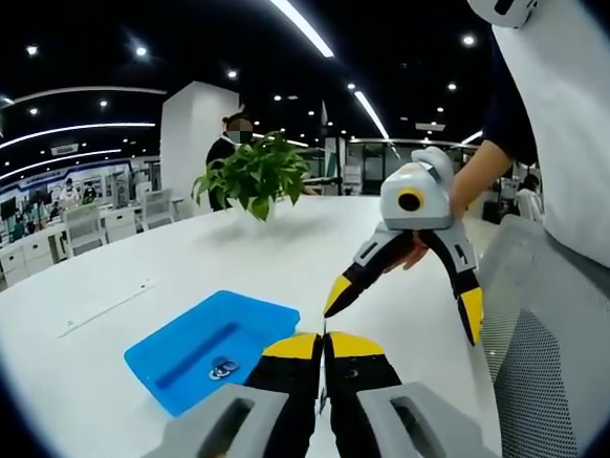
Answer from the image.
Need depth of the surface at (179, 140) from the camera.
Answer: 279.8 cm
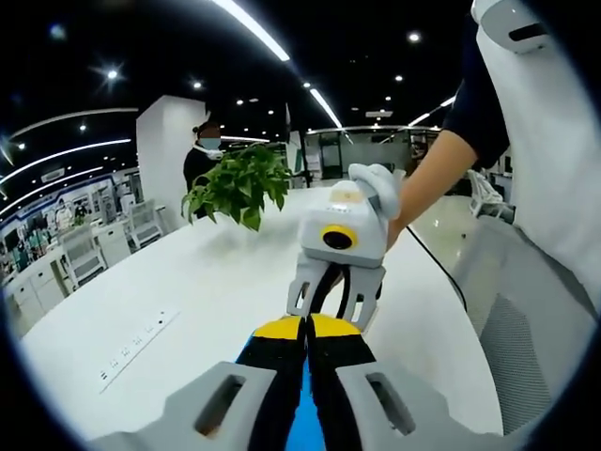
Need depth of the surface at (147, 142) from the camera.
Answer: 232.8 cm
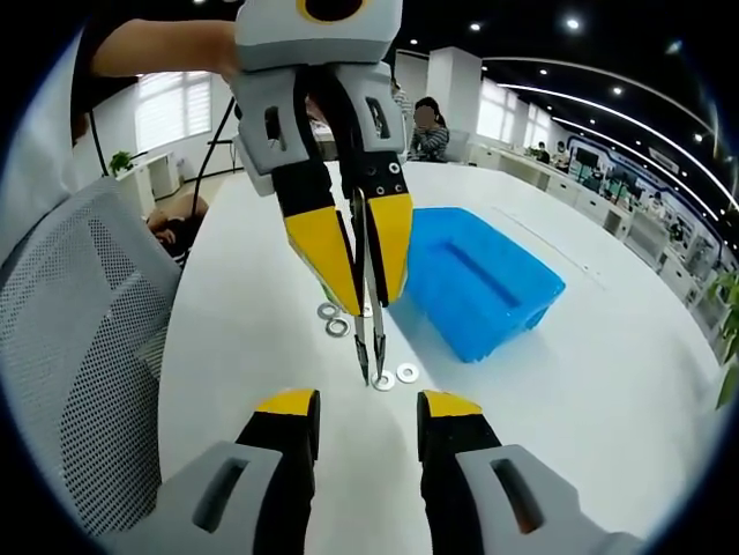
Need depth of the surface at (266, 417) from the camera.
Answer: 7.4 cm
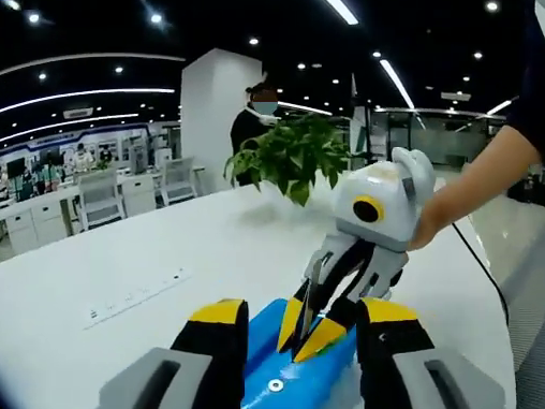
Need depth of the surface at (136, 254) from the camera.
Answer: 51.4 cm
